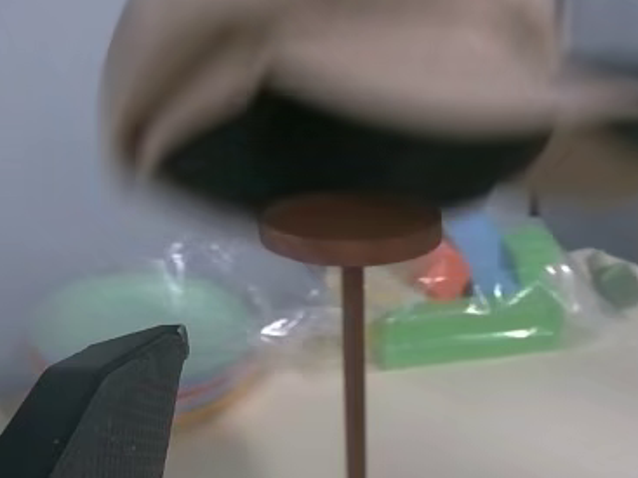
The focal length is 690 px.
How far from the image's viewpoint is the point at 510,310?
0.693m

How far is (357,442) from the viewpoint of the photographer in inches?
14.40

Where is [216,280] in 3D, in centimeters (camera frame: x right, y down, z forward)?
(-10.3, 4.3, 70.4)

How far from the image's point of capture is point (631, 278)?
79.3 centimetres

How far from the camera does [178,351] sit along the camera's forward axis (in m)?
0.100

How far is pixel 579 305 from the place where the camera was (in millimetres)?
708

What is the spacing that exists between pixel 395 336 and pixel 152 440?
60.0cm

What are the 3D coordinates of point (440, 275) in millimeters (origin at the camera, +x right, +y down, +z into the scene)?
(129, 39, 723)

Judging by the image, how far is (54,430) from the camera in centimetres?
6.7

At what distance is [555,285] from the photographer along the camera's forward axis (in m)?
0.708

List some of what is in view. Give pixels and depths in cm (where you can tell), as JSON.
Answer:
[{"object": "hat stand", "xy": [355, 466], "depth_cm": 37.2}, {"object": "cap", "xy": [343, 47]}]

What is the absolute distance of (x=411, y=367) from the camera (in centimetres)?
66.9
